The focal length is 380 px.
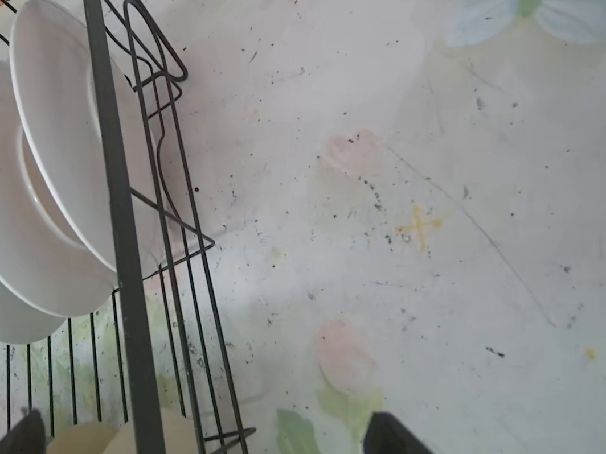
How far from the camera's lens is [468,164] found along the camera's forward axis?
268 millimetres

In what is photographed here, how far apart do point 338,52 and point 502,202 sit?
0.15m

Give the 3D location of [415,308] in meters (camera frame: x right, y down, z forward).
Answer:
(0.063, 0.046, 0.257)

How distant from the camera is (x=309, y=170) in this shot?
294 millimetres

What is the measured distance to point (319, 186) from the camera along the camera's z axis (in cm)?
28.9

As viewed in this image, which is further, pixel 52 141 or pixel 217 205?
pixel 217 205

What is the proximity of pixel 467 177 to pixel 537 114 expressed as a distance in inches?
1.93

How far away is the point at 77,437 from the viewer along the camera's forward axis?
19.6 centimetres

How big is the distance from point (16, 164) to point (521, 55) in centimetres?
31.3

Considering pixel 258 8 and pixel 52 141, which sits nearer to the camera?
pixel 52 141

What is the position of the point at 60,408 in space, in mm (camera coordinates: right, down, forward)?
(-218, 155, 307)

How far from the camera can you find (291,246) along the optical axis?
0.28 m

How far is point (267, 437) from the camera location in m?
0.26

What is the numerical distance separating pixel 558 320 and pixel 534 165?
80 mm

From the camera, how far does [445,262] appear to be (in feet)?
0.85

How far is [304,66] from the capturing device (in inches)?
12.38

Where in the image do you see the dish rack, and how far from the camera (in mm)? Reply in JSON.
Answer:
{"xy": [110, 152], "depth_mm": 152}

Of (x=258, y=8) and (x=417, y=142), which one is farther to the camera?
(x=258, y=8)
